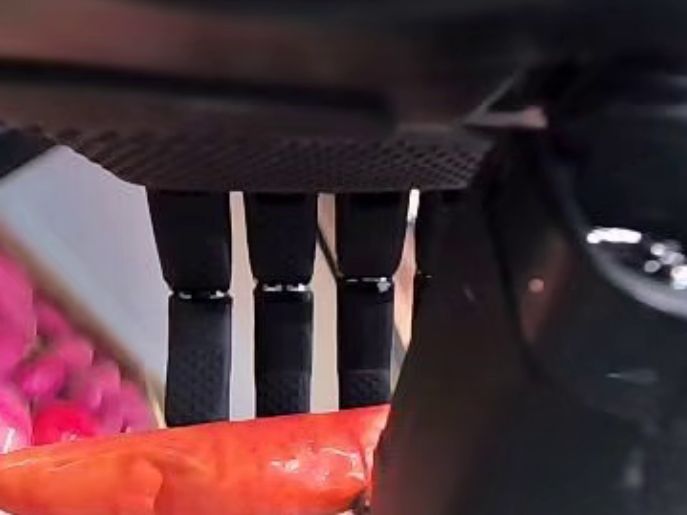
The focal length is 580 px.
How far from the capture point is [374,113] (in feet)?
0.194

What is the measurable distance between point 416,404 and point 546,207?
2.7 centimetres

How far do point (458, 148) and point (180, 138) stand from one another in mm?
37

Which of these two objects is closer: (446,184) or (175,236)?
(446,184)

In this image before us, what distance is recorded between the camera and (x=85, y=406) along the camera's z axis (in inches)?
22.90

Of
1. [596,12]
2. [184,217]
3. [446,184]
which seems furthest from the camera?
[184,217]

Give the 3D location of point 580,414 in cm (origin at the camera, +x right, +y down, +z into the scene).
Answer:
(2.2, 1.4, 5.2)

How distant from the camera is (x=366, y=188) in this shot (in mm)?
104

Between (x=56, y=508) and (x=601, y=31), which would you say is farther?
(x=56, y=508)

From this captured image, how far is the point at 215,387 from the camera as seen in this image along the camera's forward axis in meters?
0.143

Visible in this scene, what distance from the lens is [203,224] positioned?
0.441ft

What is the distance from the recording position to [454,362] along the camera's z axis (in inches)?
2.40

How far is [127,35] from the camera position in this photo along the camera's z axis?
51 mm

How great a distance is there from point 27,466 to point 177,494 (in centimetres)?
3.0

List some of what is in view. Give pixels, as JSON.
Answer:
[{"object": "orange root", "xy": [188, 477]}]

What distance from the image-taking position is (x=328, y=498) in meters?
0.115

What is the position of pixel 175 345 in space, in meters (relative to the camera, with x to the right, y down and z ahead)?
(-0.042, 0.022, 0.143)

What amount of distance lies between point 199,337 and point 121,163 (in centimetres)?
6.5
